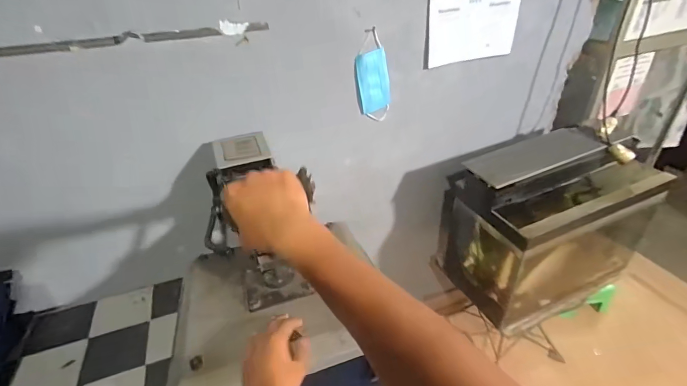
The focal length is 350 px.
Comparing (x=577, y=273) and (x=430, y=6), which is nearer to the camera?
(x=430, y=6)

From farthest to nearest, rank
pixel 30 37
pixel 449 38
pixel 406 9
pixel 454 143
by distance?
pixel 454 143
pixel 449 38
pixel 406 9
pixel 30 37

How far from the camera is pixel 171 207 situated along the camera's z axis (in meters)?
1.080

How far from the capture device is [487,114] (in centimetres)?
134.0

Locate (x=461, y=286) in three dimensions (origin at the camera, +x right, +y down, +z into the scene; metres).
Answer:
(0.433, 0.344, 1.293)

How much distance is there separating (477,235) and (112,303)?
3.593 feet

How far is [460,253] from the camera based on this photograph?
124.8cm

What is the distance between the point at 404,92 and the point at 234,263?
709mm

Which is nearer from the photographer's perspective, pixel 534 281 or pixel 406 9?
pixel 406 9

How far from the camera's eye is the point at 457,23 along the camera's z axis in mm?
1058

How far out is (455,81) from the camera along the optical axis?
1.196 metres

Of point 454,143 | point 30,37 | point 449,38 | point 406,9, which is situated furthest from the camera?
point 454,143

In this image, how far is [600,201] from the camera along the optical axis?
1.192m

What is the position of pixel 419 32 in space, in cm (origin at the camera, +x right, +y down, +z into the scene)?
(21.7, -46.1, 100.9)

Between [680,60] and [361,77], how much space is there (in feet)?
5.942

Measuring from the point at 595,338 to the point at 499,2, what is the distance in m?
1.612

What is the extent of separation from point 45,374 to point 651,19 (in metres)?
2.138

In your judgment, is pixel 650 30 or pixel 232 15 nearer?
pixel 232 15

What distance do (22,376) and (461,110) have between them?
4.773 ft

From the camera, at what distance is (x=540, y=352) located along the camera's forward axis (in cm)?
166.8

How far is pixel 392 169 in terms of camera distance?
120.5 centimetres

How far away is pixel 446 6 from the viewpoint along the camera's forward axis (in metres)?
1.024

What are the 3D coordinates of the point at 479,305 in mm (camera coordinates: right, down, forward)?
(479, 397, 1244)
